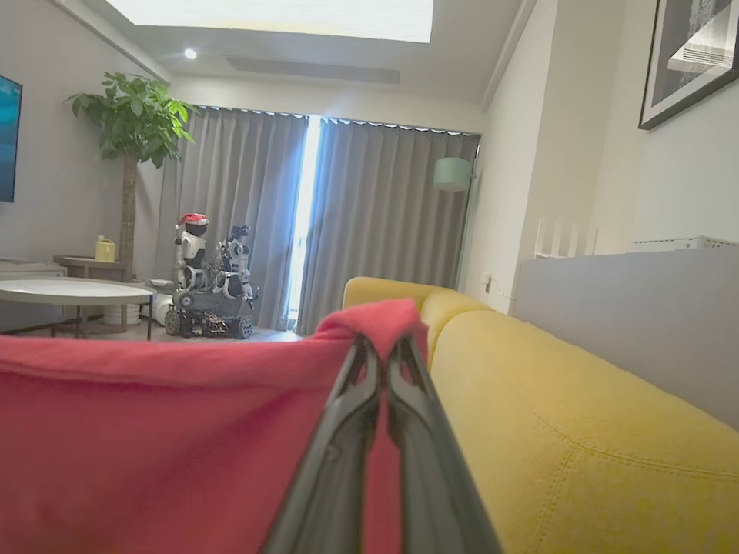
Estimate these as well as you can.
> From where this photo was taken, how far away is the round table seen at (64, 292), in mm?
1830
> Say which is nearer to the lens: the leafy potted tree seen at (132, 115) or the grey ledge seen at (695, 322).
grey ledge
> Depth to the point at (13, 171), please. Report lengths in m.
2.337
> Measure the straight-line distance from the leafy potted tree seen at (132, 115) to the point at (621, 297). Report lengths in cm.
340.6
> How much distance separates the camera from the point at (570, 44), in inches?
63.2
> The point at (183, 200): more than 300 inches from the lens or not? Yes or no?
No
